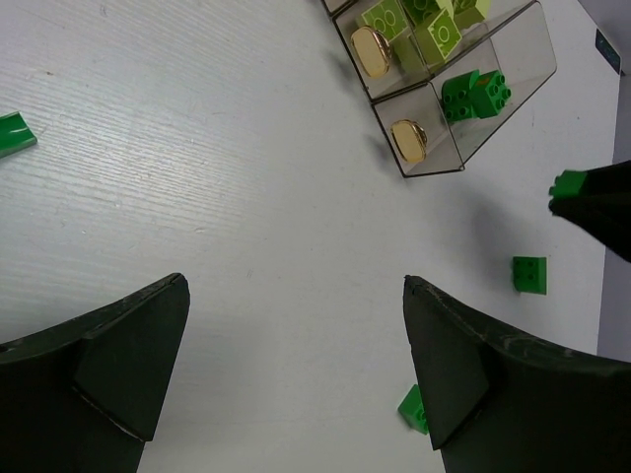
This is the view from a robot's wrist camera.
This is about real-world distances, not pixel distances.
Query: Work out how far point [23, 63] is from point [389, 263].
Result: 30.6 cm.
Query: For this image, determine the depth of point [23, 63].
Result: 21.0 cm.
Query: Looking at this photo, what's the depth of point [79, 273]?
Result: 22.6 cm.
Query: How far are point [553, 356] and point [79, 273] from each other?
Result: 23.8 cm.
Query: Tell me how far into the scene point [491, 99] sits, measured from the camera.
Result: 36.7 cm.
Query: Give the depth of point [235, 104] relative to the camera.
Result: 28.0 cm.
